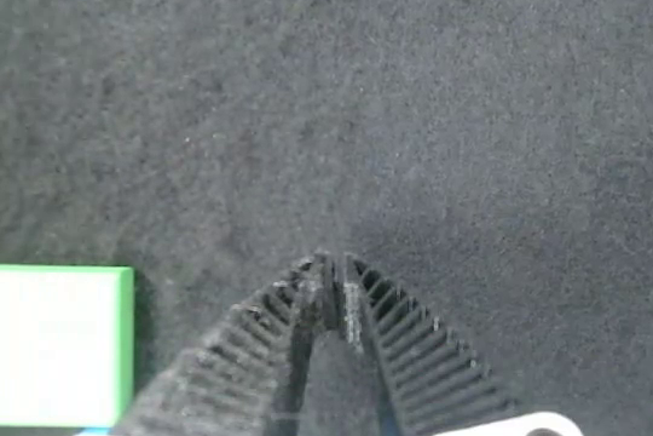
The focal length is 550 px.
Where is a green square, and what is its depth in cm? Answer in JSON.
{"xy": [61, 345], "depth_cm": 12.0}
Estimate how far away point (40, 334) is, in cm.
12.0
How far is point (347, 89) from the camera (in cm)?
13.4
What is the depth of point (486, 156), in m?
0.136
